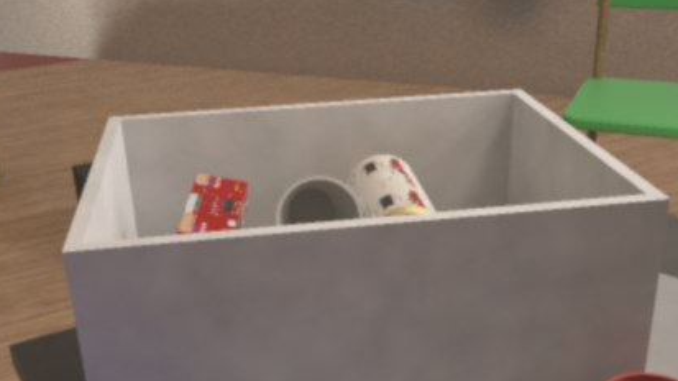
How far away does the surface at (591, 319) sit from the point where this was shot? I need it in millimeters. 599
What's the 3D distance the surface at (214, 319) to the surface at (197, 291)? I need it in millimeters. 23
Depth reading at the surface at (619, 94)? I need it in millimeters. 2200
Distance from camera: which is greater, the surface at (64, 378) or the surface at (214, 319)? surface at (64, 378)
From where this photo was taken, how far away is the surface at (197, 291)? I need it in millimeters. 545
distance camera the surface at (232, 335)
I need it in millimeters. 561
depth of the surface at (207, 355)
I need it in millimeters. 563
